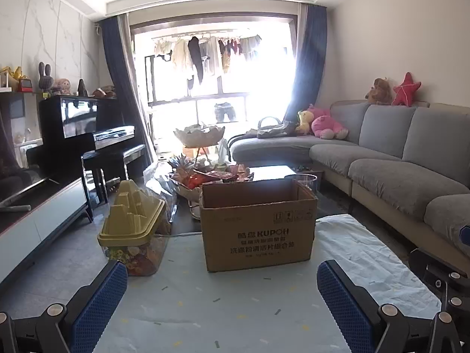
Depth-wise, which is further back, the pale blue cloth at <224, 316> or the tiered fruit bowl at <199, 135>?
The tiered fruit bowl.
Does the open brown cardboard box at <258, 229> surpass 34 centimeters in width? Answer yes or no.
No.
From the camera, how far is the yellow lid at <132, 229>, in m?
Approx. 0.445 meters.
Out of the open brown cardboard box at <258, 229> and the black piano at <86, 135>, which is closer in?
The open brown cardboard box.
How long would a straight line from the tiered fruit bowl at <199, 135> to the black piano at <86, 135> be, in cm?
Approx. 126.3 centimeters.
